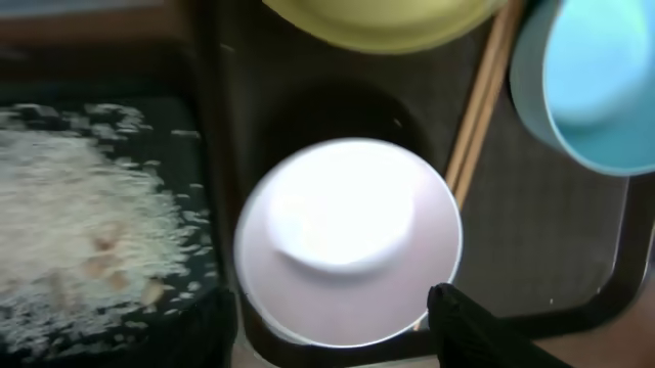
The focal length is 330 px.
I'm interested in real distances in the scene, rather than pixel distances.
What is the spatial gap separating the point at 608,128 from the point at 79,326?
14.46 inches

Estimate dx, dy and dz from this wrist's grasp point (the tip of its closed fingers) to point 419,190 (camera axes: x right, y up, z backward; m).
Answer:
(0.054, 0.030, -0.103)

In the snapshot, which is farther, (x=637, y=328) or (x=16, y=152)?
(x=637, y=328)

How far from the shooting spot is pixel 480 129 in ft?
0.70

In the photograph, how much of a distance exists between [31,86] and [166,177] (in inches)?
3.32

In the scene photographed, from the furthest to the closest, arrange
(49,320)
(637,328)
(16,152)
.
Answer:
(637,328) → (49,320) → (16,152)

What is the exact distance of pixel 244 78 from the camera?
0.19 m

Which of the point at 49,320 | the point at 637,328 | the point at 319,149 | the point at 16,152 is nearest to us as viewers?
the point at 319,149

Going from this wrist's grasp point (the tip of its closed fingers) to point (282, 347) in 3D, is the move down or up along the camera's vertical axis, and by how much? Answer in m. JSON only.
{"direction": "down", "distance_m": 0.084}

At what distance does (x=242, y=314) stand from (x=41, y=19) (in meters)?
0.20

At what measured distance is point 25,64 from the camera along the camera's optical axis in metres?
0.18

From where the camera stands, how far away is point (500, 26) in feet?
0.66

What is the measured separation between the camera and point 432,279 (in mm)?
195

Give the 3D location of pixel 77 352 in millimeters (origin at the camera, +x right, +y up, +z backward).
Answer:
(-170, -113, -221)

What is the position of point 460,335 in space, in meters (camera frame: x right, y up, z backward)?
(0.030, -0.035, -0.076)

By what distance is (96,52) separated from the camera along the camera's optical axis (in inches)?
7.16

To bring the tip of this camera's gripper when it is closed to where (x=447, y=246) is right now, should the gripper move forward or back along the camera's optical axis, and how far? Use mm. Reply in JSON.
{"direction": "forward", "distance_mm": 95}

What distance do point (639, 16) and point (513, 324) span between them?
0.22 meters

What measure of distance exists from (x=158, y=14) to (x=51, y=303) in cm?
19.1

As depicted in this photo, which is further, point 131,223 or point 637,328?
point 637,328

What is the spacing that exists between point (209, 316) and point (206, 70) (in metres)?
0.15

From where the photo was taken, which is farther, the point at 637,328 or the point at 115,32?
the point at 637,328

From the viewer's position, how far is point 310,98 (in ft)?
0.66

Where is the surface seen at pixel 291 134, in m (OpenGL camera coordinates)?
(-0.024, 0.031, -0.203)

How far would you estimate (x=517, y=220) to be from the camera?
0.775ft

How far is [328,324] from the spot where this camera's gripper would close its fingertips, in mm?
115

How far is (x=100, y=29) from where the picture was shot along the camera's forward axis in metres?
0.18
